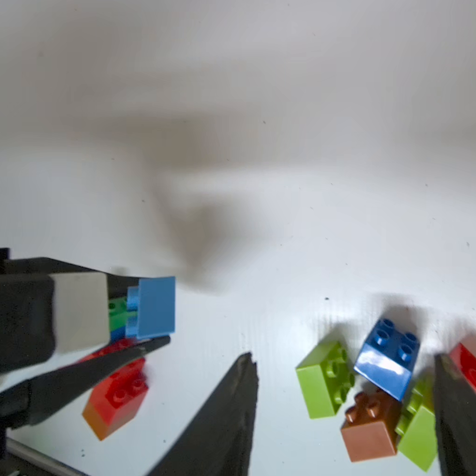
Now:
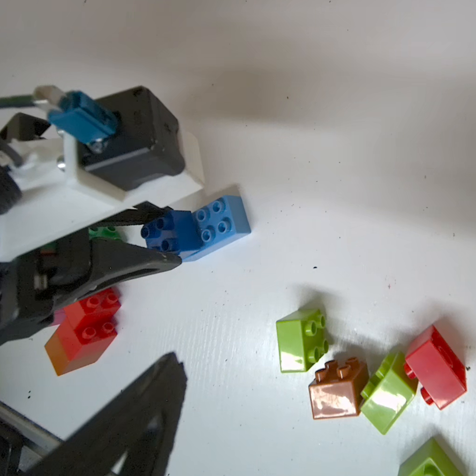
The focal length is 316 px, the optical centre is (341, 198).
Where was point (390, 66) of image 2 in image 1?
[367, 66]
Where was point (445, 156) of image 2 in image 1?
[445, 158]
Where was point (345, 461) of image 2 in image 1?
out of view
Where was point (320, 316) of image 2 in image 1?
[340, 350]
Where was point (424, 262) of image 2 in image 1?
[441, 278]
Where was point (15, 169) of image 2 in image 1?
moved
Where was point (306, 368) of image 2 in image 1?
[334, 411]
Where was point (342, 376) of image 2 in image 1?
[373, 415]
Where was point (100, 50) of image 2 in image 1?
[67, 105]
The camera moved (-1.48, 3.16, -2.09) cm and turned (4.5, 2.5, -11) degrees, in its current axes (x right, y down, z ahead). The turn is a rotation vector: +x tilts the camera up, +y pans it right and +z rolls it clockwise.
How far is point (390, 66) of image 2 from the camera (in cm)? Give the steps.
Same point in image 1: (367, 66)
Lens distortion: small, but non-square pixels can throw off triangulation
Depth ≈ 23.7 cm
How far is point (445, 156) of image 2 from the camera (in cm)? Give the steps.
Same point in image 1: (445, 158)
Lens distortion: small
With the camera's turn undone = (445, 158) rotated by (-4.5, -2.5, 11) degrees = (433, 202)
Parallax in y = 202 - 156 = 46 px
Pixels from centre = 202 - 198 = 4 px
Depth = (focal length × move down - pixels from centre × move ahead) / parallax = (316 × 3.16 - 4 × (-2.09)) / 46 = (998.56 - (-8.36)) / 46 = 1006.92 / 46 = 21.9 cm
